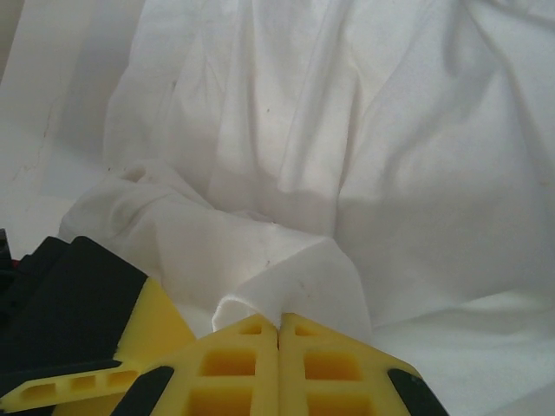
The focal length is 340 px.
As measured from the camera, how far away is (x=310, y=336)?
0.076m

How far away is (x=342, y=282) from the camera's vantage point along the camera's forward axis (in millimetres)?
131

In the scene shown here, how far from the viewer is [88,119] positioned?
0.364 metres

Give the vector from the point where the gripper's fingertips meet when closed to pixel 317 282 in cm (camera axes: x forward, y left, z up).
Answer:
(2.6, -1.3, 0.8)

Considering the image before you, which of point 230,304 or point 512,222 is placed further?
point 512,222

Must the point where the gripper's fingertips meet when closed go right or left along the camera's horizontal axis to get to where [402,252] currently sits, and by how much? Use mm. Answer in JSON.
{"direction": "right", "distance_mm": 60}

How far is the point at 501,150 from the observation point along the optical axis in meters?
0.144

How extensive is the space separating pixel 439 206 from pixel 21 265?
0.174 metres

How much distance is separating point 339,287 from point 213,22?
18.5 centimetres

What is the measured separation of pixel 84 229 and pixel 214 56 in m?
0.132

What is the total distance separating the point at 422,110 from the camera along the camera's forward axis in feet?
0.491

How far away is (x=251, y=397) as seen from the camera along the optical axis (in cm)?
5.6

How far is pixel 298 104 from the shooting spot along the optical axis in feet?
0.601

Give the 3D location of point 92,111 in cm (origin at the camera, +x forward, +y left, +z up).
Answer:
(36.0, 19.5, 10.3)

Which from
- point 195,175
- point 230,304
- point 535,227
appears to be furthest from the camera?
point 195,175

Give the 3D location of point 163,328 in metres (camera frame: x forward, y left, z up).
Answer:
(0.124, 0.041, -0.044)

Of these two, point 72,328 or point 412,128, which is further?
point 412,128

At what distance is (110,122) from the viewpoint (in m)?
0.302

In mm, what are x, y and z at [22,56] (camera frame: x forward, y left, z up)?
(484, 363, 217)

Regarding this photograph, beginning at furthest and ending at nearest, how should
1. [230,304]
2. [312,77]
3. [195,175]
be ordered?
[195,175] > [312,77] > [230,304]

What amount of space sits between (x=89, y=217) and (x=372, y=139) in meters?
0.156

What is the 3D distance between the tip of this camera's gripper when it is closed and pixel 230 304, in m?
0.016

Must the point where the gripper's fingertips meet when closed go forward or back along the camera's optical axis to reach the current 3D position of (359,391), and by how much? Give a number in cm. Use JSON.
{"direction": "back", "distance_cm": 3.6}

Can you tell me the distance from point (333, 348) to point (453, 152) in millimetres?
117

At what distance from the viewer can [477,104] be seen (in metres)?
0.144

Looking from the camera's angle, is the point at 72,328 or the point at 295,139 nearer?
the point at 72,328

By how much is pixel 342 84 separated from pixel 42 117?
0.418 m
